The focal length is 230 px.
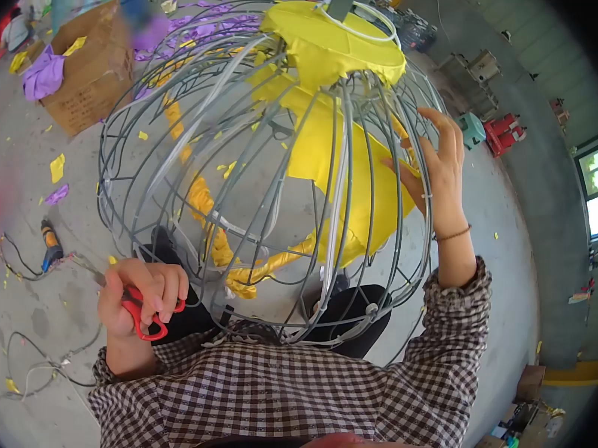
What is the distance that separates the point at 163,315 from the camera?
18.0 centimetres

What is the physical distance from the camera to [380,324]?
525mm

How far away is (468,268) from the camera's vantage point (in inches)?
10.20

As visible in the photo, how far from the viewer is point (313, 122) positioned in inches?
11.80

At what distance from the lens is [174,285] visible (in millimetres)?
192

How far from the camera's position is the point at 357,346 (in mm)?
500
